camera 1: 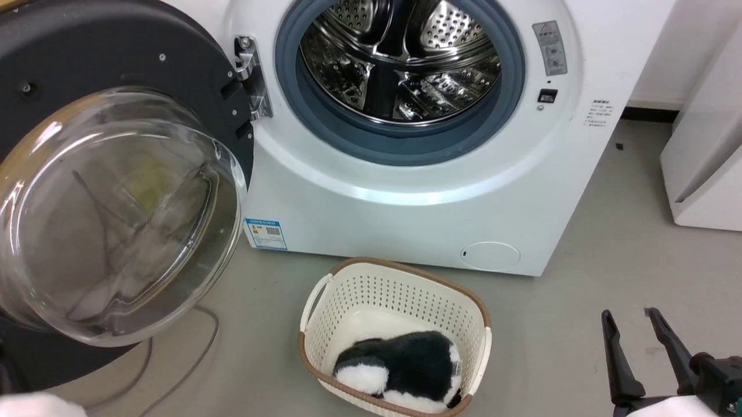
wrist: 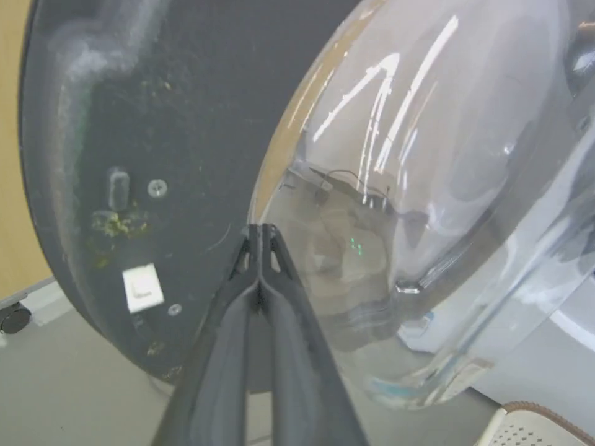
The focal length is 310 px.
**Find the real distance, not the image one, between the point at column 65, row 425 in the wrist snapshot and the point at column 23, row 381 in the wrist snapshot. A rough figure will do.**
Roughly 14 centimetres.

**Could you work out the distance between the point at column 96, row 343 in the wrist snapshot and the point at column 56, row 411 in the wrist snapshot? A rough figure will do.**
Close to 14 centimetres.

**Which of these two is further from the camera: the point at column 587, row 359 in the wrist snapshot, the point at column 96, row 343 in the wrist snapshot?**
I'd go with the point at column 96, row 343 in the wrist snapshot.

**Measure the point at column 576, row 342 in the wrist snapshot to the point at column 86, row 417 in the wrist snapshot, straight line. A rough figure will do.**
77 centimetres

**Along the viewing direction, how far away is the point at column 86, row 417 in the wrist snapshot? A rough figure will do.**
Around 48 centimetres.

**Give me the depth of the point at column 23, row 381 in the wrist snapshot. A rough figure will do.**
About 51 centimetres from the camera.

